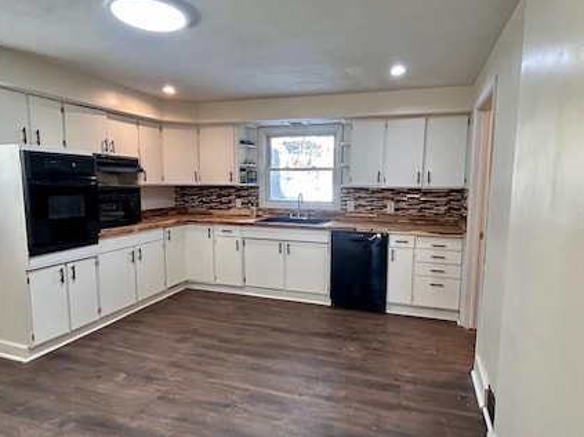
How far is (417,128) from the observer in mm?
3906

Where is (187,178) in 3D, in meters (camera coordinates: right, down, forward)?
(-1.33, -0.51, 4.75)

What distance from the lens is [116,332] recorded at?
3.41m

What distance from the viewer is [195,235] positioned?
15.2ft

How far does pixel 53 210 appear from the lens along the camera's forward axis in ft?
9.88

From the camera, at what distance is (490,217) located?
7.62 feet

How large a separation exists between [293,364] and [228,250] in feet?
6.49

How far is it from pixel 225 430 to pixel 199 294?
8.55 feet

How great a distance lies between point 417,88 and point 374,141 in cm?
68

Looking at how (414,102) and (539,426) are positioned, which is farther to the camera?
(414,102)

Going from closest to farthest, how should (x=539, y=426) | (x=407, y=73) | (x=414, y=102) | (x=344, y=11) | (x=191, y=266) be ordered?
(x=539, y=426), (x=344, y=11), (x=407, y=73), (x=414, y=102), (x=191, y=266)

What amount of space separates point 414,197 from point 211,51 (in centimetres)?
270

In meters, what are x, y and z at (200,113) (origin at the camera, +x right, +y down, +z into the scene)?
(-1.13, -1.30, 4.63)

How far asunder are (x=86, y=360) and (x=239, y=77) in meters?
2.68

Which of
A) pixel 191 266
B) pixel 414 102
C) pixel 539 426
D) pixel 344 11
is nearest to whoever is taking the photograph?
pixel 539 426

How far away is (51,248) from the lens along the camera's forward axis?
3.01 m

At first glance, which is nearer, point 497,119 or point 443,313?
point 497,119

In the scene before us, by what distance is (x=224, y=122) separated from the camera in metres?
4.52

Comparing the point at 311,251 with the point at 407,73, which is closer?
the point at 407,73

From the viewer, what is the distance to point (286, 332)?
340cm

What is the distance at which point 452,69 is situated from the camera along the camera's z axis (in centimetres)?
305

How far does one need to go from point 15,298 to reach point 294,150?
3207mm

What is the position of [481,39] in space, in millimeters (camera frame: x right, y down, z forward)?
(1212, -1148, 2351)
